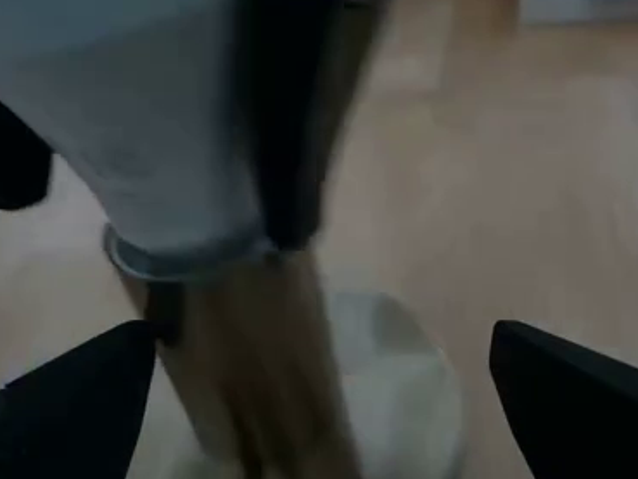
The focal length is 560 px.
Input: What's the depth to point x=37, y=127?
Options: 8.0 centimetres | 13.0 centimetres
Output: 8.0 centimetres
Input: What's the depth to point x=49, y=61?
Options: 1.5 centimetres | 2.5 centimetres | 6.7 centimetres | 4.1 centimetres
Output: 6.7 centimetres
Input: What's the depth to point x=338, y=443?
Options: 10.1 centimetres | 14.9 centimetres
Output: 14.9 centimetres
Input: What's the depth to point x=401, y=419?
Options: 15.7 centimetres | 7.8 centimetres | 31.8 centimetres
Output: 15.7 centimetres
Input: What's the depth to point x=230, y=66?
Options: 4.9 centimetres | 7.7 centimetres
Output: 7.7 centimetres
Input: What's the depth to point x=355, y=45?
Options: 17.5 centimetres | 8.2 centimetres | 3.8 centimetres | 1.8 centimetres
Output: 8.2 centimetres
